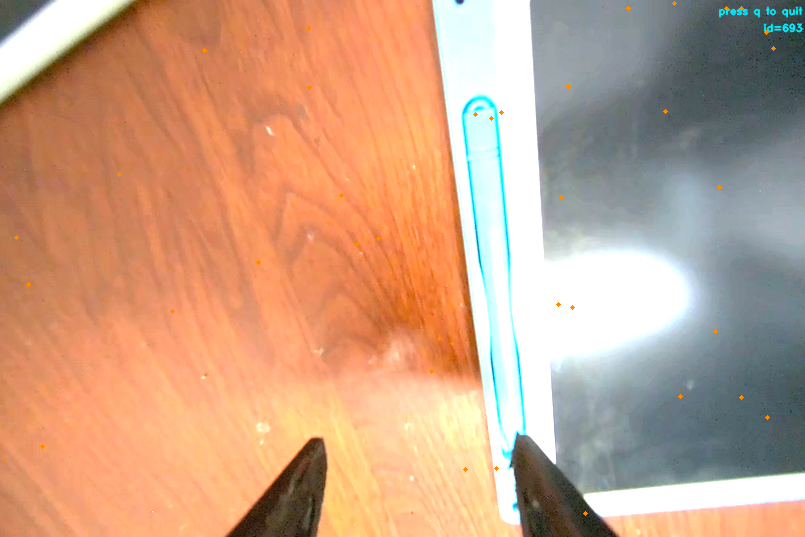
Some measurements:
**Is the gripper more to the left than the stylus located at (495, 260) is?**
Yes.

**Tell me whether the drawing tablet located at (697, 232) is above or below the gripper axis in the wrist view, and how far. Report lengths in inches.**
Moving 2.2 in up aligns it.

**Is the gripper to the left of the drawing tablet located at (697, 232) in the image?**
Yes.

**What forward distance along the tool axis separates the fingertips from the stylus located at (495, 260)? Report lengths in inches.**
Approximately 1.2 in.

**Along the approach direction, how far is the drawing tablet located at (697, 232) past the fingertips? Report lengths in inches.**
Something like 1.2 in.

